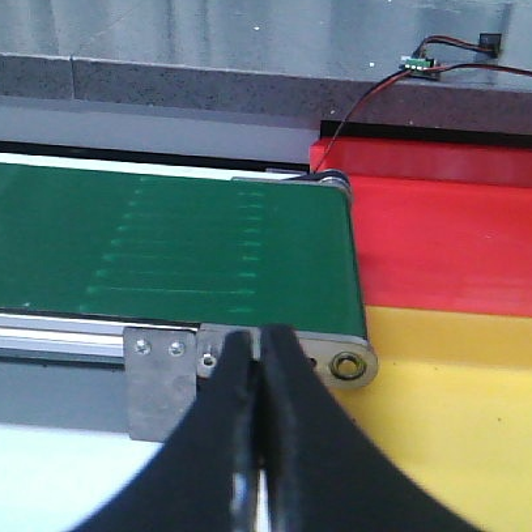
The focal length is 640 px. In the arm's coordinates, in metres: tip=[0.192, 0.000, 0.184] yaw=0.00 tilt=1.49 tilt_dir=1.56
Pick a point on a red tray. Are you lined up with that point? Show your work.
Red tray: at (494, 232)
Going straight down, the gripper lands: below the picture
Error right in the picture ≈ 0.190 m
Error up in the picture ≈ 0.361 m
Picture right, in the arm's axes = (cos(yaw), sin(yaw)) = (cos(0.00), sin(0.00)) = (1.000, 0.000)
Picture up, in the arm's axes = (-sin(yaw), cos(yaw)) = (0.000, 1.000)
Move = error right · picture right + error up · picture up = 0.190 · (1.000, 0.000) + 0.361 · (0.000, 1.000) = (0.190, 0.361) m
Goal = tip + move = (0.192, 0.000) + (0.190, 0.361) = (0.382, 0.361) m
Length of the move = √(0.190² + 0.361²) = 0.408 m
Lined up (within 0.02 m)? 0.408 ≥ 0.02, so no
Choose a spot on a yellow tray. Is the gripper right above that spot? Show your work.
Yellow tray: at (518, 413)
Going straight down, the gripper lands: below the picture
Error right in the picture ≈ 0.140 m
Error up in the picture ≈ 0.170 m
Picture right, in the arm's axes = (cos(yaw), sin(yaw)) = (cos(0.00), sin(0.00)) = (1.000, 0.000)
Picture up, in the arm's axes = (-sin(yaw), cos(yaw)) = (0.000, 1.000)
Move = error right · picture right + error up · picture up = 0.140 · (1.000, 0.000) + 0.170 · (0.000, 1.000) = (0.140, 0.170) m
Goal = tip + move = (0.192, 0.000) + (0.140, 0.170) = (0.332, 0.170) m
Length of the move = √(0.140² + 0.170²) = 0.220 m
Lined up (within 0.02 m)? 0.220 ≥ 0.02, so no
